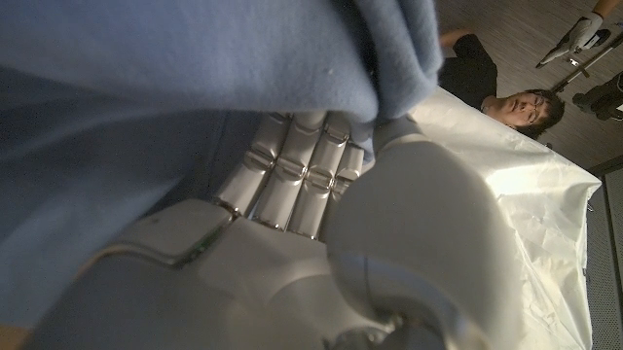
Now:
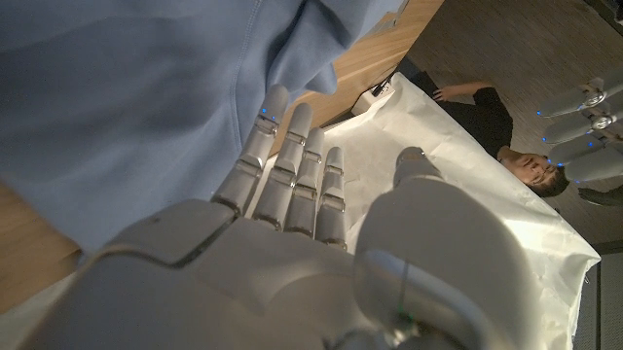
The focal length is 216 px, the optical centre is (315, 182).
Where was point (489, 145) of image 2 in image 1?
[471, 94]
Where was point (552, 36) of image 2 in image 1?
out of view
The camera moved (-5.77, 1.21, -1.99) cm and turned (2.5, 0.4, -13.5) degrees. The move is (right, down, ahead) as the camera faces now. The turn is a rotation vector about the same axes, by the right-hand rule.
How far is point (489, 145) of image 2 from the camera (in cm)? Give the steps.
In image 1: (471, 94)
Lens distortion: small, but non-square pixels can throw off triangulation
Depth ≈ 117.8 cm
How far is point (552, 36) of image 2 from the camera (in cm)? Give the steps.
In image 1: out of view, so can't triangulate
Depth ≈ 112.0 cm
